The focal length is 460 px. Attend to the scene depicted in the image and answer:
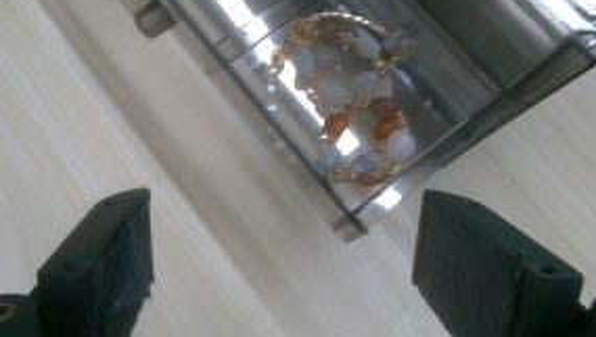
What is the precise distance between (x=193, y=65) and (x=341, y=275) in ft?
0.43

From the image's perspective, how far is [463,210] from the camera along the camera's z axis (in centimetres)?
9.3

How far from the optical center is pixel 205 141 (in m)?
0.23

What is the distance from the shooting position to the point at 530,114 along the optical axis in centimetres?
26.1

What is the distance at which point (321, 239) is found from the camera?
0.732 feet

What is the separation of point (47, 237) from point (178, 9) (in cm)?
12.9

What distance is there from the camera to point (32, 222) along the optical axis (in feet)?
0.67

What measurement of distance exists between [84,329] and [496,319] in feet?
0.22

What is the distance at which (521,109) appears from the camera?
0.17 m

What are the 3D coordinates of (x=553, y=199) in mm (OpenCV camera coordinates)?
(129, 16, 248)

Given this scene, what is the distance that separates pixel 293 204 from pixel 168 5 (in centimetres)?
11.2

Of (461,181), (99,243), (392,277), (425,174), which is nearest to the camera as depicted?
(99,243)

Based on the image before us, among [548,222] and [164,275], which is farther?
[548,222]

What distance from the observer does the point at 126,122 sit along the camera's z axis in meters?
0.23

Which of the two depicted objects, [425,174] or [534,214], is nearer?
[425,174]

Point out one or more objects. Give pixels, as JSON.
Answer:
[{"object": "beaded bracelet", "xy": [348, 95]}]

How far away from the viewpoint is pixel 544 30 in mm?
154

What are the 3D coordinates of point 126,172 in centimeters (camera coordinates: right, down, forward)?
(-8.5, 0.2, 21.8)
